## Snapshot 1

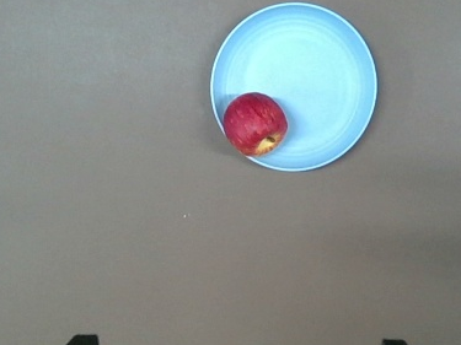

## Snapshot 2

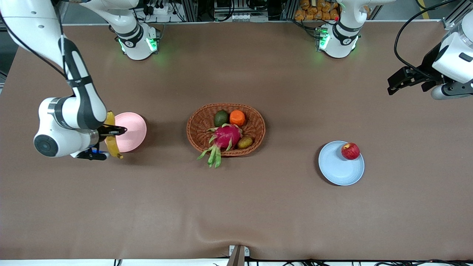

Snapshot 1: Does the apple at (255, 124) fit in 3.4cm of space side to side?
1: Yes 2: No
2: No
